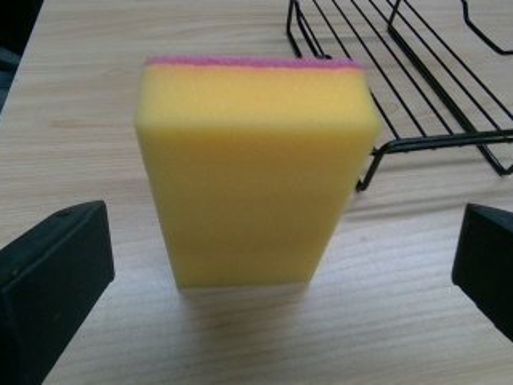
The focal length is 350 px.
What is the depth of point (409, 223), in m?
0.209
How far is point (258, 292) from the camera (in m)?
0.178
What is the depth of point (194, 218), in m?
0.126
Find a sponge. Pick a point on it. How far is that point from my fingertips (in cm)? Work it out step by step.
Where the fingertips would meet: pixel (276, 215), depth ≈ 11.4 cm
Sponge: pixel (257, 127), depth ≈ 9.6 cm
Forward = object depth − fingertip depth = 9.6 − 11.4 = -1.8 cm
Right of the fingertips ≈ -0.7 cm
Down from the fingertips ≈ -2.5 cm
Total distance = √(forward² + right² + down²) = √((-1.8)² + (-0.7)² + (-2.5)²) = 3.2 cm
